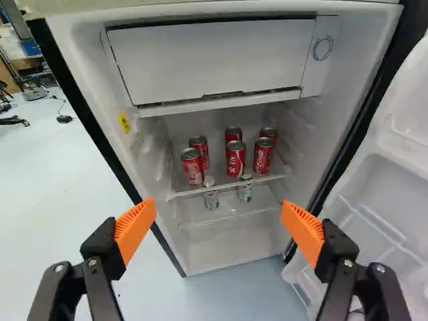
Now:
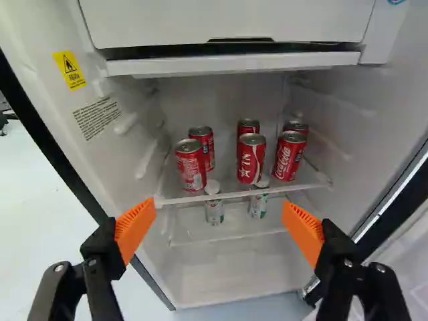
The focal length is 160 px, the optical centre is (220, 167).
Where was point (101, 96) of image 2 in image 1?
[137, 131]
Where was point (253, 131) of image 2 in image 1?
[237, 138]
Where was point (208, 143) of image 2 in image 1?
[204, 149]
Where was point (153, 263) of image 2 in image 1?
[171, 237]
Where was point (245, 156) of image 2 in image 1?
[232, 158]
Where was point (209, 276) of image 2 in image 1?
[210, 250]
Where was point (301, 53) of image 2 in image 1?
[261, 96]
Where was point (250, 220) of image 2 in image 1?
[239, 204]
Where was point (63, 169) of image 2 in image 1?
[123, 180]
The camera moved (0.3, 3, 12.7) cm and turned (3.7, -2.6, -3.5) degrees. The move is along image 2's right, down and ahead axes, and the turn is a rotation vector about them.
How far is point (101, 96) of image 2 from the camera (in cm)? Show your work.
Match in image 1: (137, 131)
Lens distortion: small
Corrected for the turn = (137, 131) rotated by (-3.7, 2.6, 3.5) degrees = (149, 138)
Disparity in x = 149 − 101 = 48 px
Pixels from centre = 149 − 220 = -71 px
Depth = (focal length × move right − pixels from centre × move ahead) / disparity = (160 × 0.3 − (-71) × 12.7) / 48 = (48 − (-901.7)) / 48 = 949.7 / 48 = 19.8 cm
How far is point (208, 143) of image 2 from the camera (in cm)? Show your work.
Match in image 1: (204, 149)
Lens distortion: small
Corrected for the turn = (204, 149) rotated by (-3.7, 2.6, 3.5) degrees = (212, 159)
Disparity in y = 159 − 143 = 16 px
Pixels from centre = 159 − 167 = -8 px
Depth = (focal length × move down − pixels from centre × move ahead) / disparity = (160 × 3 − (-8) × 12.7) / 16 = (480 − (-101.6)) / 16 = 581.6 / 16 = 36.4 cm
